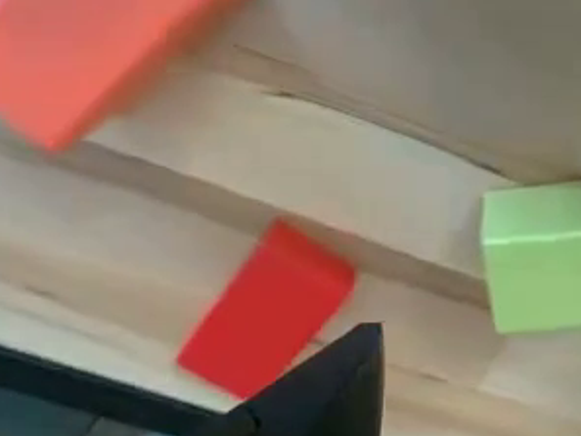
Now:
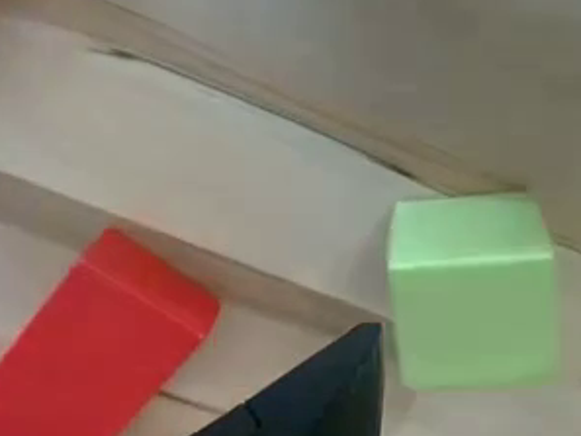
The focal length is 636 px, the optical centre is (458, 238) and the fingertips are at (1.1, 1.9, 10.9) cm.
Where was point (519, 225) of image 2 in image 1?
[579, 208]
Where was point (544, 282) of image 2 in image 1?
out of view
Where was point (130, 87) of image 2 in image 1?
[290, 117]
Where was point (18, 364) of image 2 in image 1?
[217, 319]
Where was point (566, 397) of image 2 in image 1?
out of view
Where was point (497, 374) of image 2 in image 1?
[563, 318]
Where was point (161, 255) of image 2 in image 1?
[313, 237]
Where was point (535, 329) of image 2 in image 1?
out of view
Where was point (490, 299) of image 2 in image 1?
[556, 263]
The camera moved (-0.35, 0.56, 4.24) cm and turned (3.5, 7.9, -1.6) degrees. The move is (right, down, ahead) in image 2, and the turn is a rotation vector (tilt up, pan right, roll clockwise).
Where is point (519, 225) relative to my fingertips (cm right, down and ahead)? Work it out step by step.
Match in image 1: (579, 208)
Lens distortion: small
Without the rotation = (579, 208) rotated by (-3.5, -7.9, 1.6) degrees = (490, 249)
Shift in x = 490 - 519 = -29 px
Pixels from centre = 490 - 458 = 32 px
Depth = (focal length × move right - pixels from centre × move ahead) / shift = (636 × (-0.35) - 32 × 4.24) / (-29) = (-222.6 - 135.68) / (-29) = -358.28 / (-29) = 12.4 cm
Right of the camera = (x - centre x) × depth / focal length = (519 - 458) × 12.4 / 636 = 1.2 cm
Down from the camera = (y - centre y) × depth / focal length = (225 - 238) × 12.4 / 636 = -0.3 cm
From the fingertips = (right, down, depth) - fingertips = (1.2, -0.3, 12.4) - (1.1, 1.9, 10.9) = (0.1, -2.2, 1.5) cm
Between the fingers? no
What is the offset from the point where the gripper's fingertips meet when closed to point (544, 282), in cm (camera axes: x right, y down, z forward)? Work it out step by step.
Match in image 1: out of view, so can't triangulate
Depth by eye ≈ 11.7 cm
Right of the camera = (x - centre x) × depth / focal length = (544 - 458) × 11.7 / 636 = 1.6 cm
Down from the camera = (y - centre y) × depth / focal length = (282 - 238) × 11.7 / 636 = 0.8 cm
From the fingertips = (right, down, depth) - fingertips = (1.6, 0.8, 11.7) - (1.1, 1.9, 10.9) = (0.5, -1.1, 0.8) cm
Between the fingers? maybe
